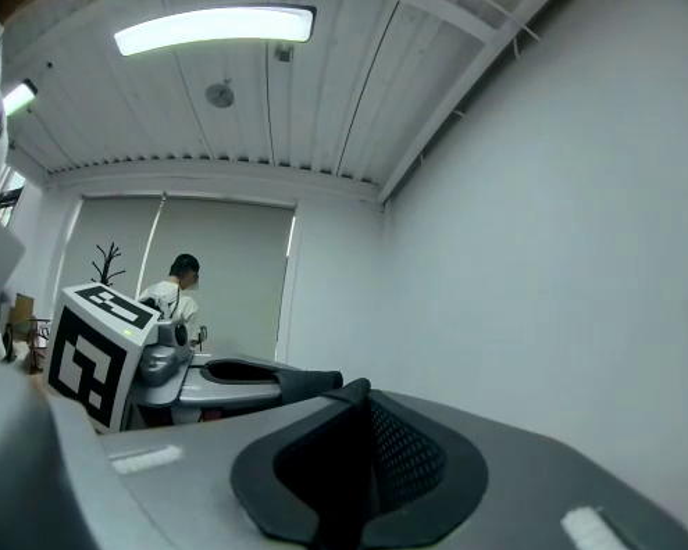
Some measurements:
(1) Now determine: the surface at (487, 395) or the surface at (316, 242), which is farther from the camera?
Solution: The surface at (316, 242)
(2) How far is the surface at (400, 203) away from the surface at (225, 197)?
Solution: 2.06 metres
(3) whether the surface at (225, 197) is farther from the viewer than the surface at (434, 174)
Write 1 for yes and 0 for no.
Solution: 1
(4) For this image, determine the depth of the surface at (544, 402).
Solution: 0.49 metres
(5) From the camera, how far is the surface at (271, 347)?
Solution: 2.12 metres
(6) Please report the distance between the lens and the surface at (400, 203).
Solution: 2.27 metres
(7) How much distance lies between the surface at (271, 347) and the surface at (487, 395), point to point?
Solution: 2.00 metres
